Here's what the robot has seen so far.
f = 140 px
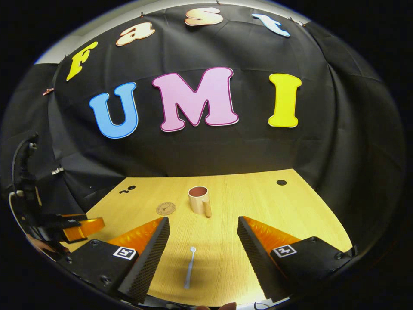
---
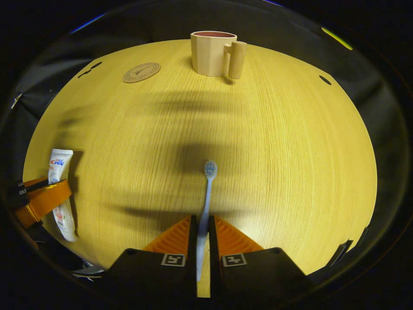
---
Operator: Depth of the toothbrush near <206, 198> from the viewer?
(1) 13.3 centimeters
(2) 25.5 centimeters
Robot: (1)
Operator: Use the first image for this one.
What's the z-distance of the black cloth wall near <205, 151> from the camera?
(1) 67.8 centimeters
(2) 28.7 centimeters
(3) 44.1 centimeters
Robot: (1)
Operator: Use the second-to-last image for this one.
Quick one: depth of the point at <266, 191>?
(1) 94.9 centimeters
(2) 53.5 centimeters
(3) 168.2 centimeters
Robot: (2)
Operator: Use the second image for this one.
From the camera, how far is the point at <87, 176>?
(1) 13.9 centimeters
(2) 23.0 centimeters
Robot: (1)
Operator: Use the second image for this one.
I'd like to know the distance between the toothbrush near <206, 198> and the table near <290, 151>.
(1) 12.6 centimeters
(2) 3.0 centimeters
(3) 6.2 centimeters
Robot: (1)
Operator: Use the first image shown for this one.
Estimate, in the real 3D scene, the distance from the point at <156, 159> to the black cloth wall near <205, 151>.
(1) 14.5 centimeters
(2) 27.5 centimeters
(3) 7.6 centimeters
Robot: (2)
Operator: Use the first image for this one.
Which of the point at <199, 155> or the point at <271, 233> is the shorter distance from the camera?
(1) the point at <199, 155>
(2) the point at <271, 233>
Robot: (2)
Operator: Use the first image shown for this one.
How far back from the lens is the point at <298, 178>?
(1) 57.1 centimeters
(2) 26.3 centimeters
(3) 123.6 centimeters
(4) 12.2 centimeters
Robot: (1)
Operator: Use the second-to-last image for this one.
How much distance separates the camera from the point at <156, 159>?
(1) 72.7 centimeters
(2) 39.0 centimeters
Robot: (1)
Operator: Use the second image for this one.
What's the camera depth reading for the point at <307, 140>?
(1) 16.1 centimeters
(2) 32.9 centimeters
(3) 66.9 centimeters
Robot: (1)
